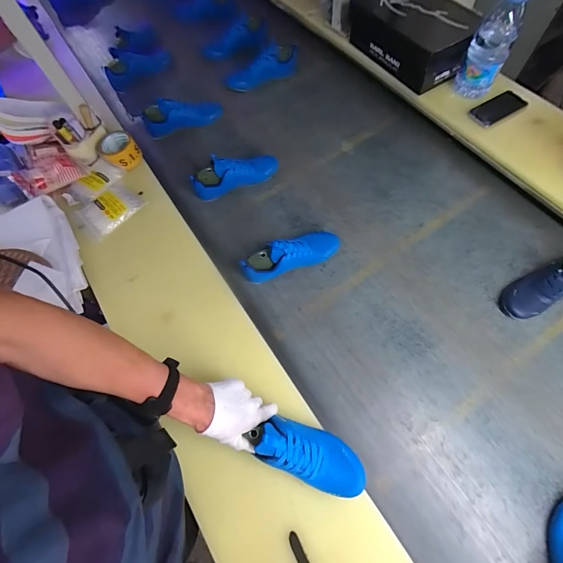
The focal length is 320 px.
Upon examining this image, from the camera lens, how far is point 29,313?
30.3 centimetres

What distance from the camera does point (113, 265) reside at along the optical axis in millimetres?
761

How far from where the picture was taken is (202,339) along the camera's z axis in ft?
2.222

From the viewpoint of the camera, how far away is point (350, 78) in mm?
1088

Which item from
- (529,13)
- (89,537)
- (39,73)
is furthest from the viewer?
(529,13)

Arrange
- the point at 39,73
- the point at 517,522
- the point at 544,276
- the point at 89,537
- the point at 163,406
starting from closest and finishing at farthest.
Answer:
the point at 89,537
the point at 163,406
the point at 517,522
the point at 544,276
the point at 39,73

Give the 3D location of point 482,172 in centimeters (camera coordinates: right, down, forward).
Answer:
(58.0, -31.4, 91.3)

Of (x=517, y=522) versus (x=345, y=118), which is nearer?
(x=517, y=522)

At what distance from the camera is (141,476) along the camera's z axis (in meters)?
0.352

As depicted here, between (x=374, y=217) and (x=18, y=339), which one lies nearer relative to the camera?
(x=18, y=339)

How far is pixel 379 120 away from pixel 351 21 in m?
0.416

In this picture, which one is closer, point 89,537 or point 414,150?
point 89,537

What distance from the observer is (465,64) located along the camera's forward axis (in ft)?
3.121

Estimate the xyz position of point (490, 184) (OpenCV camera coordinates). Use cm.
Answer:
(59.1, -27.3, 89.7)

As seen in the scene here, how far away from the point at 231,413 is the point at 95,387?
20.1cm

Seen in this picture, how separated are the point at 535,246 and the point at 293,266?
23.96 inches

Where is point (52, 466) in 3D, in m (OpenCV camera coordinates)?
(-0.189, 0.153, 0.262)

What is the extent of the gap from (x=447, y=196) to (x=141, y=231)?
0.823 metres

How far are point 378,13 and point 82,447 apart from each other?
1.488 meters

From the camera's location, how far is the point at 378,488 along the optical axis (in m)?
0.601

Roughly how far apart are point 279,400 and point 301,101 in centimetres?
93.7

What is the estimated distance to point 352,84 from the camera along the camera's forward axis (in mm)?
1087

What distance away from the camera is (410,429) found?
63.9cm
